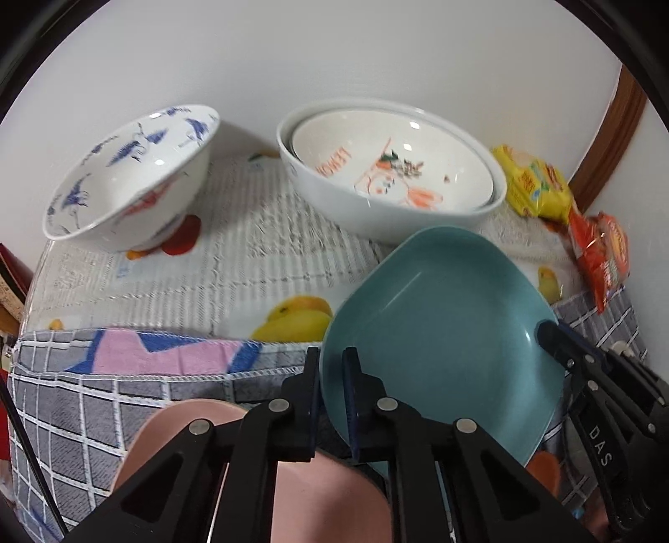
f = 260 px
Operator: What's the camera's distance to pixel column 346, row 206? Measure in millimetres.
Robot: about 148 millimetres
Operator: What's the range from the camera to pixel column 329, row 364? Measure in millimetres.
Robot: about 116 millimetres
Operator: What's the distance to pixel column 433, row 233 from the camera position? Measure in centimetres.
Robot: about 13.5 centimetres
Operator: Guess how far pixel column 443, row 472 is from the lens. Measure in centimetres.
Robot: about 6.1 centimetres
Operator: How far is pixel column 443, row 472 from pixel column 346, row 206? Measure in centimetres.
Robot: about 14.1 centimetres
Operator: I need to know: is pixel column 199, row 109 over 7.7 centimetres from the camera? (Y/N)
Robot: Y
